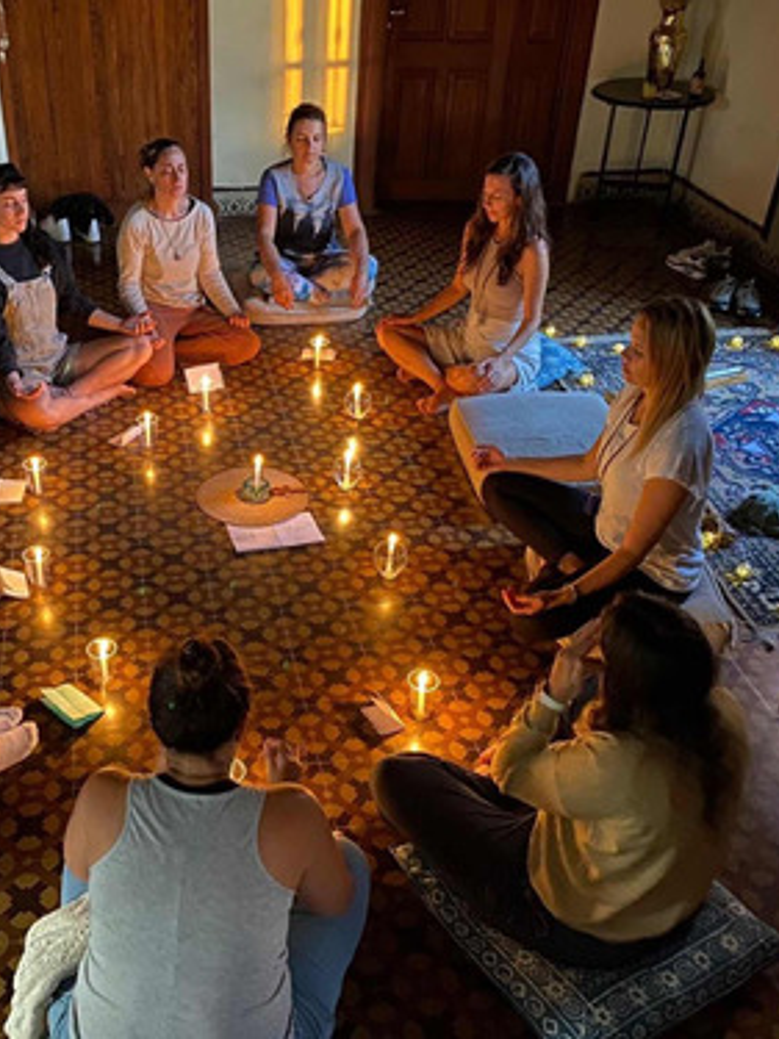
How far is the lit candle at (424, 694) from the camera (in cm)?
294.9
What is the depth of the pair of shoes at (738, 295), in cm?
535.9
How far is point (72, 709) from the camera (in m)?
2.936
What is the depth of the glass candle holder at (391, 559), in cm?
347.5
